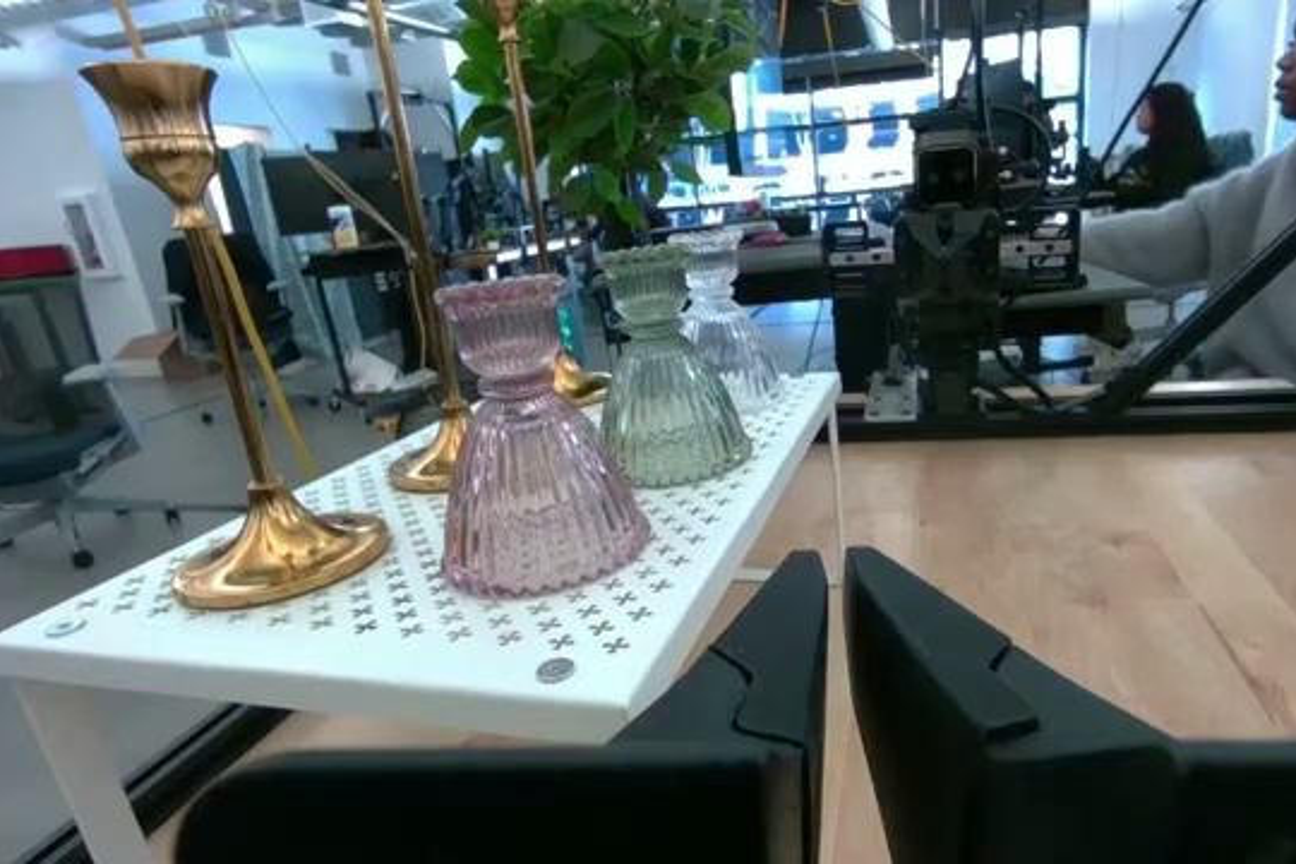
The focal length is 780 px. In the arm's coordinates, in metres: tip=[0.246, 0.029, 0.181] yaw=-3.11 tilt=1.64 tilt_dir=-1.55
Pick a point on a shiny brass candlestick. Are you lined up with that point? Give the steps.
Shiny brass candlestick: pixel (296, 550)
Going straight down, the gripper lands: below the image
Gap right in the image ≈ -0.165 m
Gap up in the image ≈ 0.134 m
Image right, in the arm's axes = (cos(yaw), sin(yaw)) = (cos(-3.11), sin(-3.11)) = (-1.000, -0.032)
Image up, in the arm's axes = (-sin(yaw), cos(yaw)) = (0.032, -1.000)
Move = gap right × image right + gap up × image up = -0.165 × (-1.000, -0.032) + 0.134 × (0.032, -1.000) = (0.169, -0.129) m
Target = tip + move = (0.246, 0.029) + (0.169, -0.129) = (0.415, -0.100) m
Distance to move = √(0.169² + (-0.129)²) = 0.213 m
Lined up (within 0.02 m)? 0.213 ≥ 0.02, so no
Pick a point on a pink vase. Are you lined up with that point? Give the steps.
Pink vase: pixel (546, 519)
Going straight down, the gripper lands: below the image
Gap right in the image ≈ -0.075 m
Gap up in the image ≈ 0.118 m
Image right, in the arm's axes = (cos(yaw), sin(yaw)) = (cos(-3.11), sin(-3.11)) = (-1.000, -0.032)
Image up, in the arm's axes = (-sin(yaw), cos(yaw)) = (0.032, -1.000)
Move = gap right × image right + gap up × image up = -0.075 × (-1.000, -0.032) + 0.118 × (0.032, -1.000) = (0.079, -0.116) m
Target = tip + move = (0.246, 0.029) + (0.079, -0.116) = (0.325, -0.087) m
Distance to move = √(0.079² + (-0.116)²) = 0.140 m
Lined up (within 0.02 m)? 0.140 ≥ 0.02, so no
